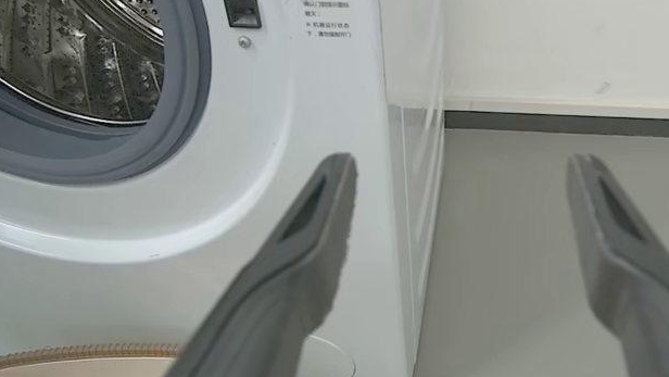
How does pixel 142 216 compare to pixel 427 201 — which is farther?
pixel 427 201

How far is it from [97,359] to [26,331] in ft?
0.502

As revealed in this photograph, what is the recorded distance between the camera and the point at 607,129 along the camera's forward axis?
970mm

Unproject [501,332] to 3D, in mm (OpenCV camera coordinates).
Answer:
(218, 191, 699)

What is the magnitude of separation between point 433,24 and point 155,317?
45.5 centimetres

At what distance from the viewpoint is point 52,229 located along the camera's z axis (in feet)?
1.928

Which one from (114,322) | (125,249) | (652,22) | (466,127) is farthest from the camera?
(466,127)

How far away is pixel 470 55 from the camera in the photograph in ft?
3.159

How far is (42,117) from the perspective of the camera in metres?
0.597

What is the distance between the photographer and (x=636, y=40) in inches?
33.45

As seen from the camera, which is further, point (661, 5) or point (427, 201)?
point (661, 5)

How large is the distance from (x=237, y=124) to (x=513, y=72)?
676 mm

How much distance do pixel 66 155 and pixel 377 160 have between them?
0.965ft

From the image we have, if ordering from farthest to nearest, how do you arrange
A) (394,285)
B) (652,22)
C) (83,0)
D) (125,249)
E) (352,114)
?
(652,22) → (83,0) → (125,249) → (394,285) → (352,114)

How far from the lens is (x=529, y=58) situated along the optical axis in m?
0.929

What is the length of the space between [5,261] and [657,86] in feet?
3.244

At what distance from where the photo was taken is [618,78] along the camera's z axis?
0.902 m

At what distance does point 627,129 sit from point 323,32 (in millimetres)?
836

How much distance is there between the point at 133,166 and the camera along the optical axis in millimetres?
504

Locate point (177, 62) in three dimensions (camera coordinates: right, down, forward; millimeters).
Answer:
(-112, -93, 415)

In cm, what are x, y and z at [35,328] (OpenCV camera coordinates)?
(-32.9, 15.4, 69.4)

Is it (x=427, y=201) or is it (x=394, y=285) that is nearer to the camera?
(x=394, y=285)

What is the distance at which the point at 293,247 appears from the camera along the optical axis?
0.297 feet
